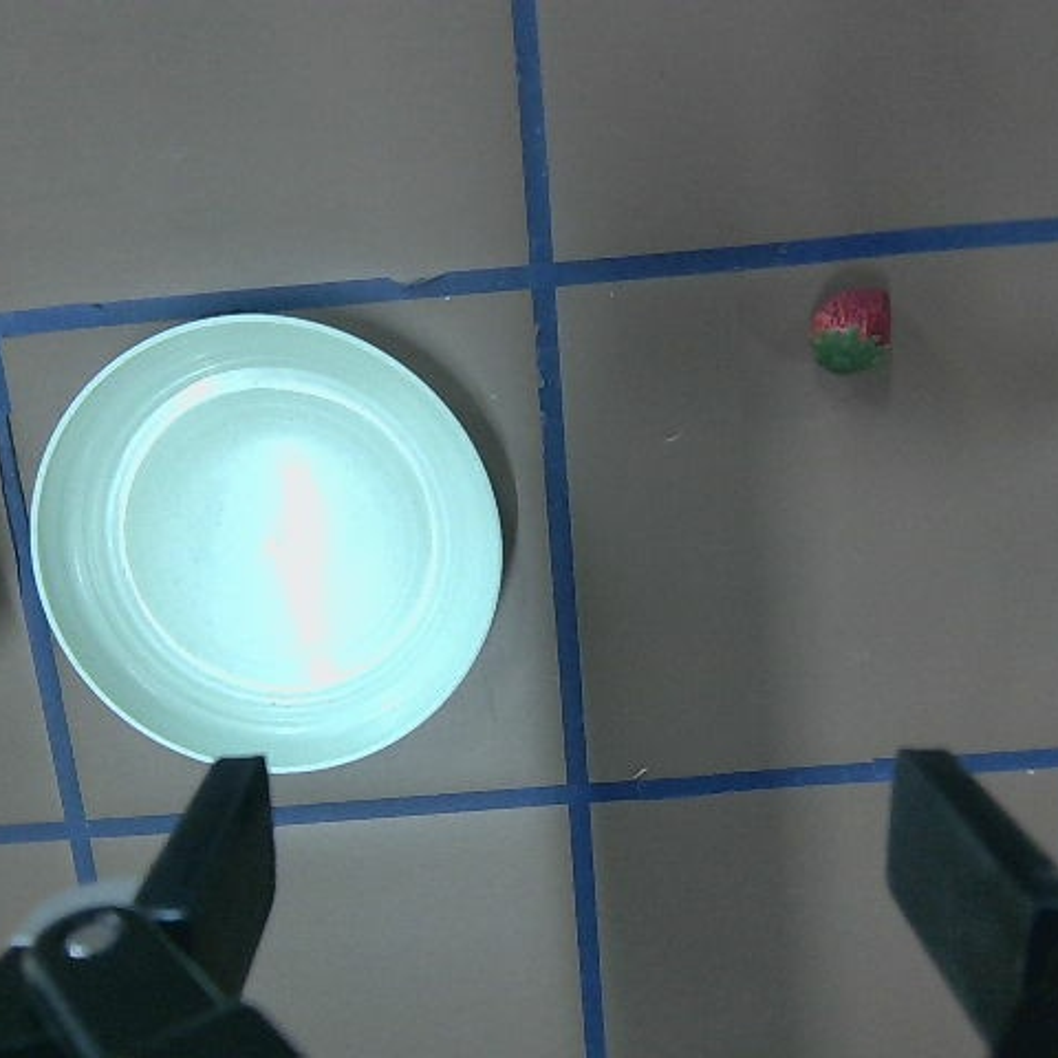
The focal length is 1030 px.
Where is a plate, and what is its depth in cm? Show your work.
Location: (270, 527)
Edge pixels: (34, 507), (498, 576)
Apparent size = sqrt((498 - 34)^2 + (576 - 507)^2) = 469 px
Actual size ≈ 19.6 cm
Distance from the camera = focal length * actual size / apparent size = 1030 * 19.6 / 469 = 43.0 cm
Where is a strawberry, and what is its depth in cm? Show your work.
Location: (851, 329)
Edge pixels: (850, 289), (850, 371)
Apparent size = 371 - 289 = 82 px
Actual size ≈ 3.3 cm
Distance from the camera = focal length * actual size / apparent size = 1030 * 3.3 / 82 = 41.5 cm
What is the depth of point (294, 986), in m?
0.508
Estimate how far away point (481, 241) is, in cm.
42.6
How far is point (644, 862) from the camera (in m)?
0.491
